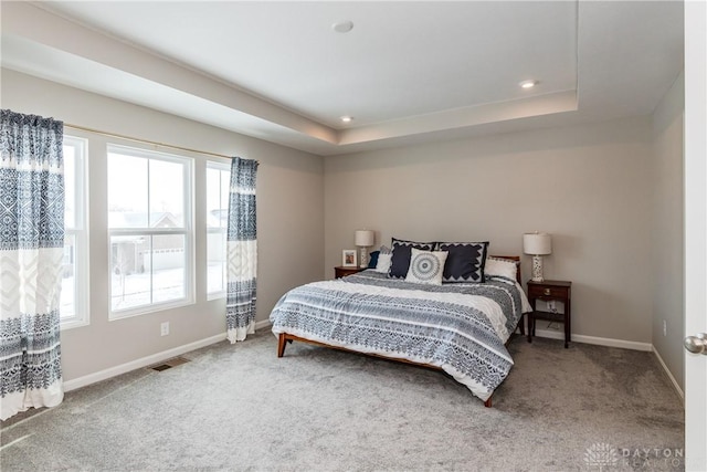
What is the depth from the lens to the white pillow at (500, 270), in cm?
407.4
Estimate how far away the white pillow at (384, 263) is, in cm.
463.7
